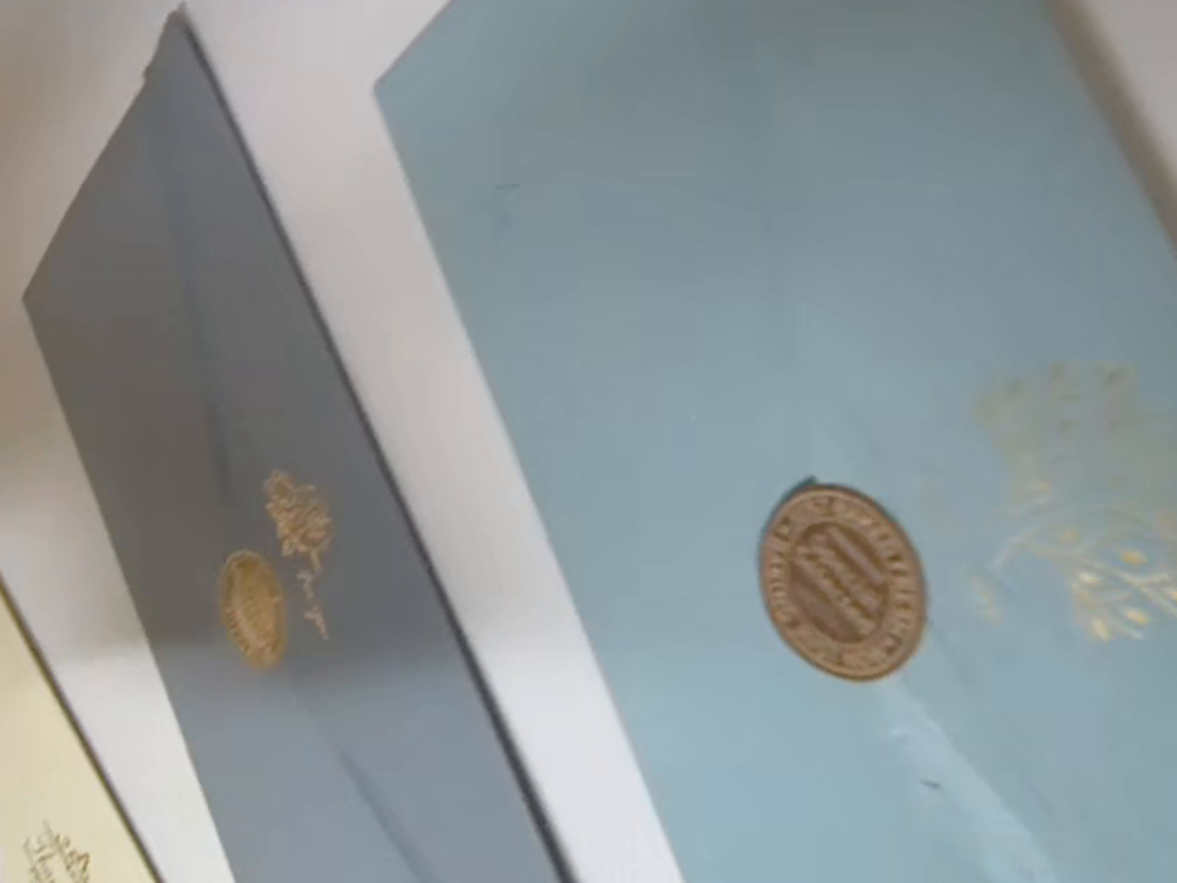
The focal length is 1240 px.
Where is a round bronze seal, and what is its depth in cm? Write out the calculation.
Location: (835, 556)
Edges: (843, 488), (843, 677)
Size in the image = 677 - 488 = 189 px
True size ≈ 2.6 cm
Distance = focal length * true size / size in the image = 1240 * 2.6 / 189 = 17.1 cm
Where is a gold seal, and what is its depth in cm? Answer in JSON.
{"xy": [247, 587], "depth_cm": 28.0}
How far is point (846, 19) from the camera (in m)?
0.17
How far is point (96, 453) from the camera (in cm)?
32.0
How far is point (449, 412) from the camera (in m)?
0.23
